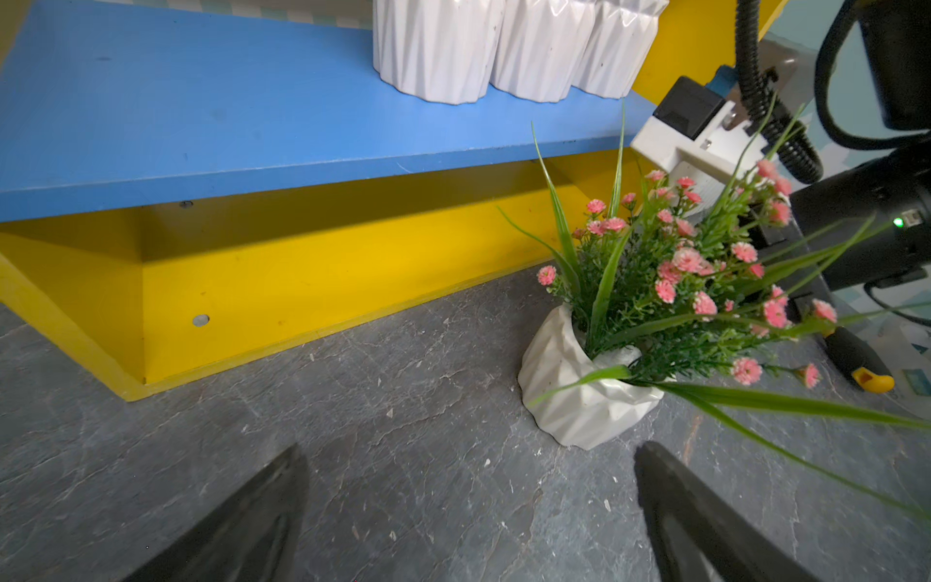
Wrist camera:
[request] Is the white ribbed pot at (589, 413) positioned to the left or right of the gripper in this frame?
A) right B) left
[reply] A)
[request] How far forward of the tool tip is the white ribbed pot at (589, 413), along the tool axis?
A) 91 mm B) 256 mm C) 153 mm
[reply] A)
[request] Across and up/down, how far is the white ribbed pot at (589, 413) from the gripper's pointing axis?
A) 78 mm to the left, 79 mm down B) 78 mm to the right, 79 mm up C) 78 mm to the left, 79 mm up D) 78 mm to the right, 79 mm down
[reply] D)
